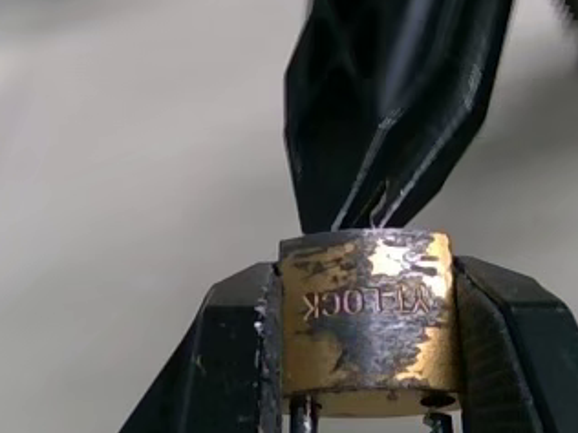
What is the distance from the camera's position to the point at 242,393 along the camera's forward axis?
6.7cm

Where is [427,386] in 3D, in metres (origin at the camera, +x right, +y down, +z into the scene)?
(0.017, 0.021, 0.087)

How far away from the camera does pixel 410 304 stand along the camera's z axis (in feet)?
0.30

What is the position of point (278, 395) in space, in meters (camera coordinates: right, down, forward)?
(-0.001, 0.020, 0.080)

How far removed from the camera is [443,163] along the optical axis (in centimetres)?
10.7

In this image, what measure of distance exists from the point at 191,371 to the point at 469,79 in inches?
2.58

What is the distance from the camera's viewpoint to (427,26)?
10.8 cm

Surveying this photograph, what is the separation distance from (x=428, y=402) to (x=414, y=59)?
49mm

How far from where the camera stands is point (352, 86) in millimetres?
106

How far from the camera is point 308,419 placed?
0.300 feet

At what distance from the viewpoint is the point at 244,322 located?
0.257 feet

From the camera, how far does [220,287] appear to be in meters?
0.09

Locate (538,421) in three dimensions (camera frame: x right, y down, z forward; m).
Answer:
(0.022, 0.018, 0.064)

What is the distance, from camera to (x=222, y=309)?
8.1 cm

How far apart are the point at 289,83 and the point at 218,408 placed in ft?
0.22

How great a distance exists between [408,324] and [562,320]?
0.02 metres

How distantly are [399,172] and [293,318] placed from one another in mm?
27
